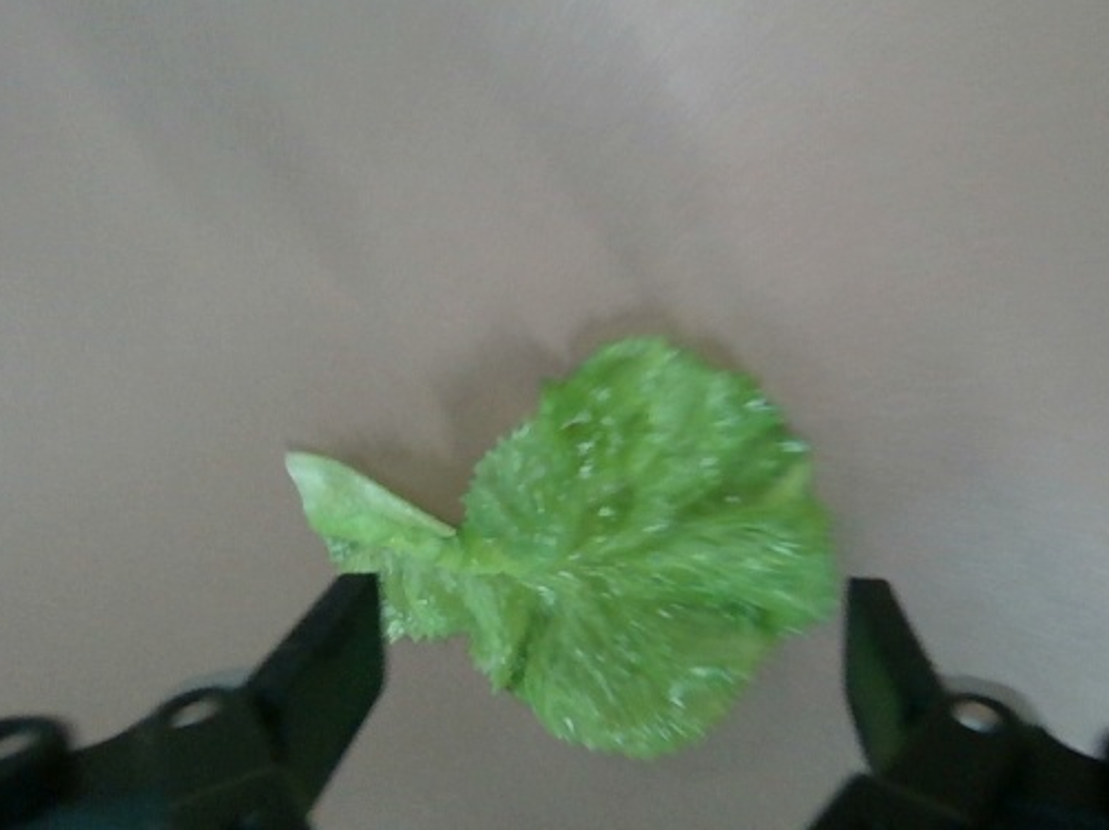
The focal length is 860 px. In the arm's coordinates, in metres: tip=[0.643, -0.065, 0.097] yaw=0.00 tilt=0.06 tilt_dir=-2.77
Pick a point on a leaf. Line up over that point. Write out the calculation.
Leaf: at (627, 530)
Spot straight below the gripper: (650, 482)
Offset right in the picture ~ -0.007 m
Offset up in the picture ~ -0.015 m
Picture right, in the arm's axes = (cos(yaw), sin(yaw)) = (cos(0.00), sin(0.00)) = (1.000, 0.000)
Picture up, in the arm's axes = (-sin(yaw), cos(yaw)) = (0.000, 1.000)
Move = offset right * picture right + offset up * picture up = -0.007 * (1.000, 0.000) + (-0.015) * (0.000, 1.000) = (-0.007, -0.015) m
Target = tip + move = (0.643, -0.065) + (-0.007, -0.015) = (0.636, -0.080) m
Distance to move = sqrt((-0.007)**2 + (-0.015)**2) = 0.017 m
Lined up before moving (within 0.02 m)? 0.017 < 0.02, so yes
